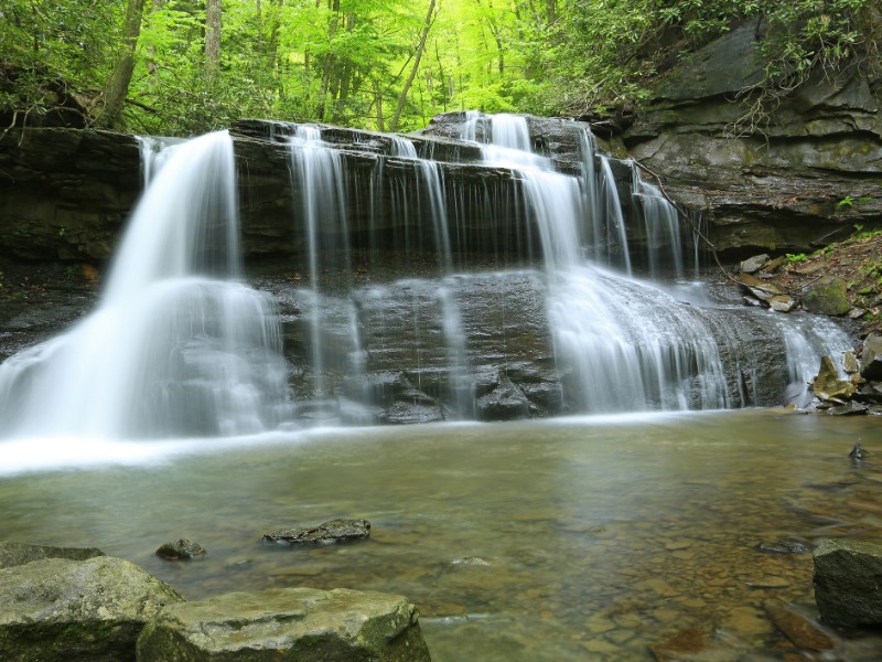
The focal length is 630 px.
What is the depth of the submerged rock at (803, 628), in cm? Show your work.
Edge pixels: (765, 602), (832, 648)
True span ≈ 28.6 cm
Span in pixels = √((832 - 765)² + (648 - 602)²) = 81 px
Depth = focal length × true span / span in pixels = 630 × 28.6 / 81 = 222.4 cm
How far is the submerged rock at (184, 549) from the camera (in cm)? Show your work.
Edge pixels: (155, 551), (206, 551)
True span ≈ 25.1 cm
Span in pixels = 206 - 155 = 51 px
Depth = focal length × true span / span in pixels = 630 × 25.1 / 51 = 310.1 cm
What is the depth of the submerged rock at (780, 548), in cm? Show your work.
Edge pixels: (755, 547), (810, 547)
True span ≈ 25.7 cm
Span in pixels = 810 - 755 = 55 px
Depth = focal length × true span / span in pixels = 630 × 25.7 / 55 = 294.4 cm
